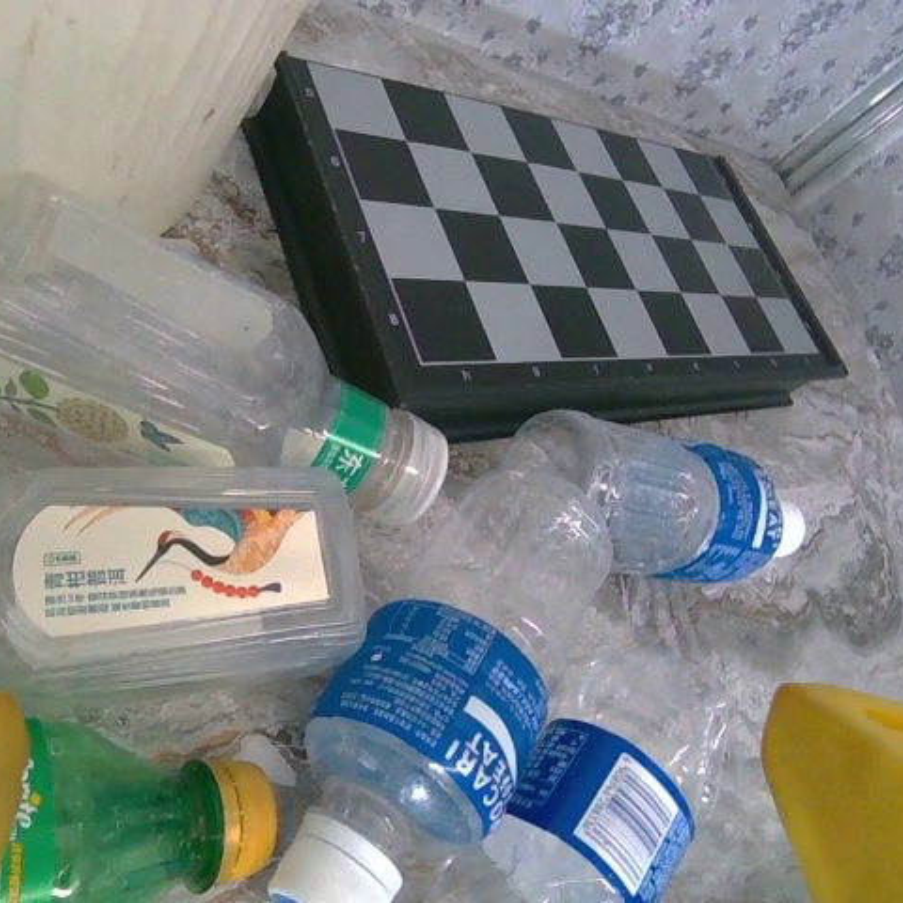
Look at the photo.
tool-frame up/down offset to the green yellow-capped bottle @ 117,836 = down 8 centimeters
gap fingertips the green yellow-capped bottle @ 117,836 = 11 centimeters
